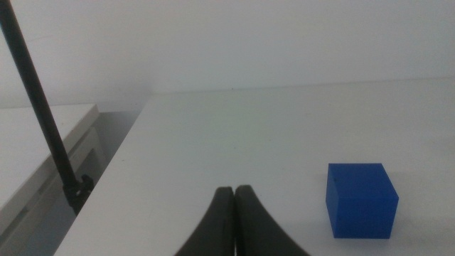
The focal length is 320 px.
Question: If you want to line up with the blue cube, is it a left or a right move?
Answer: Right.

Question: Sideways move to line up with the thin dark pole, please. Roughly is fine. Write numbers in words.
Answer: Left by two hundred thirty-eight millimetres.

